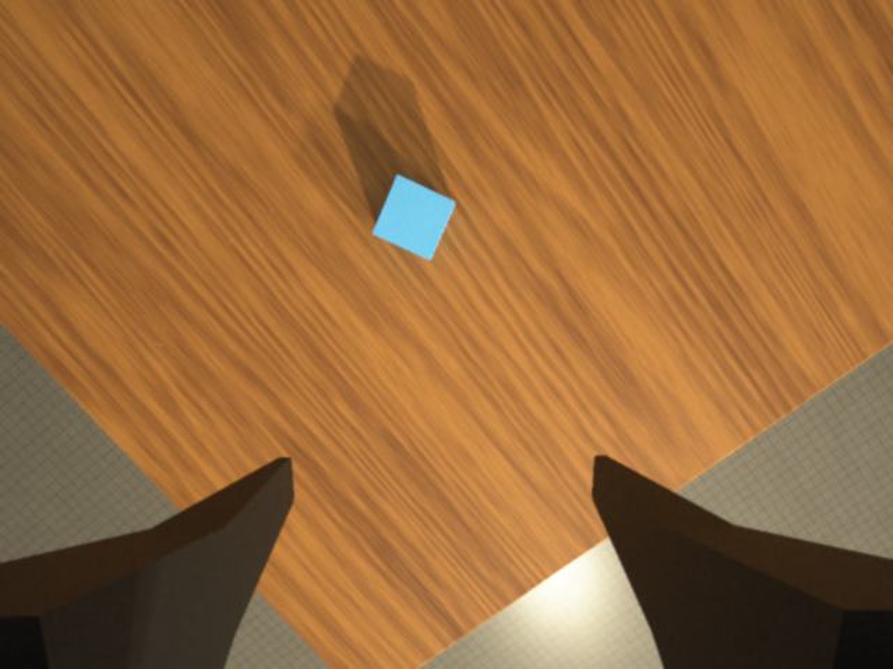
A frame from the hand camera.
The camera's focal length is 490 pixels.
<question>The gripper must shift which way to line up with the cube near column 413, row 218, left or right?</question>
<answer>left</answer>
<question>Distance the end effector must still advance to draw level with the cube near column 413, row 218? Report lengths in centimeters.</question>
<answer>9.0</answer>
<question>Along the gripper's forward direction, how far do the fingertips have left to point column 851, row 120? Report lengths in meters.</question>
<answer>0.114</answer>
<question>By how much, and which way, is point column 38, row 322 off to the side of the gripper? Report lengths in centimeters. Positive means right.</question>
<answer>-16.8</answer>
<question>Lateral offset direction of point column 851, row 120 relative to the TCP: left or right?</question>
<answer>right</answer>
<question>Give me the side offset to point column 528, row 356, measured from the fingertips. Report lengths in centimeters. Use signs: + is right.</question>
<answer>3.6</answer>
